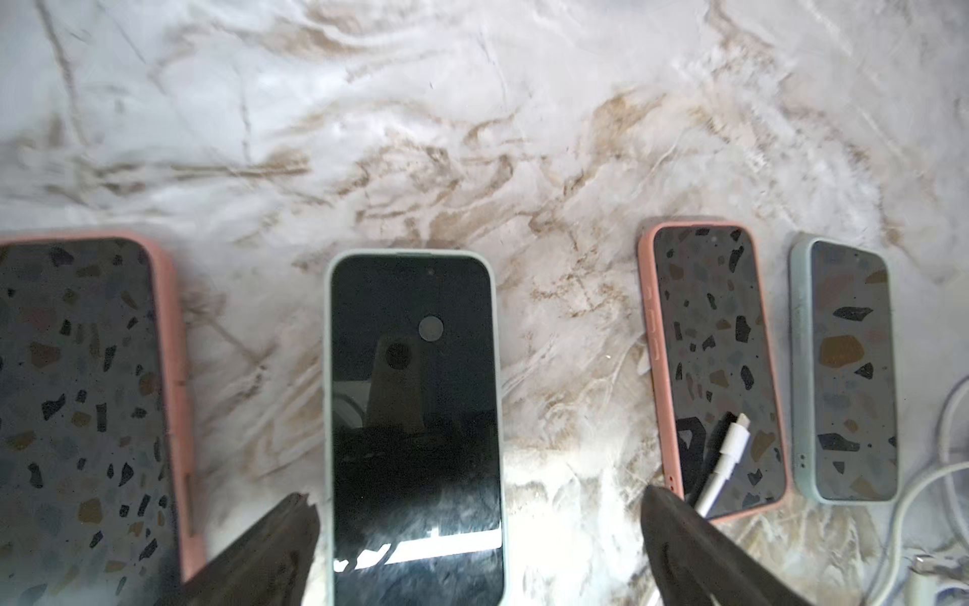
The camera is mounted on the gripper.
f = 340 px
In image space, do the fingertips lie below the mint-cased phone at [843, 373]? yes
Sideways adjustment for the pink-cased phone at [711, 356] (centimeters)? right by 12.6 centimeters
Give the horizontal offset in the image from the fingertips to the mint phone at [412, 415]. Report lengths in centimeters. left by 2.8 centimeters
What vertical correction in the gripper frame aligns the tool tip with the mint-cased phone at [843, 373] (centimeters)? down by 3.4 centimeters
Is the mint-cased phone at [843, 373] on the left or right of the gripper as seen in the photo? right
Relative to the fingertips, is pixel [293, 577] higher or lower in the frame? lower
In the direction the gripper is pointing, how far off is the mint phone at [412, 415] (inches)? about 1.9 inches
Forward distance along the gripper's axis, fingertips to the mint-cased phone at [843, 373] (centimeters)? about 10.6 centimeters
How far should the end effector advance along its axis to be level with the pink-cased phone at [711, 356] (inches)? about 3.6 inches
